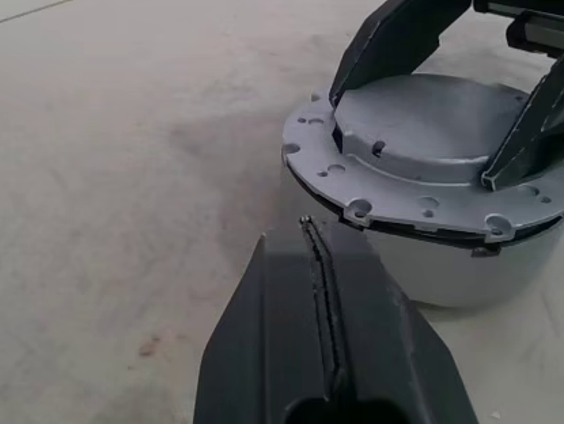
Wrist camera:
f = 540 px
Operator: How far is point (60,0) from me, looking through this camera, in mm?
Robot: It's about 328mm away.
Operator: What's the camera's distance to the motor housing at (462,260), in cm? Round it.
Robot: Roughly 14cm.
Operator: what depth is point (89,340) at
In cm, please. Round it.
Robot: 15cm or so.
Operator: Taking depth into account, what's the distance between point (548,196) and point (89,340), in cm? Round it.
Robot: I'd say 13cm.
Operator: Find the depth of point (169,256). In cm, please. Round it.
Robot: Approximately 17cm.
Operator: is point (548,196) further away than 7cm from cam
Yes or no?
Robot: yes
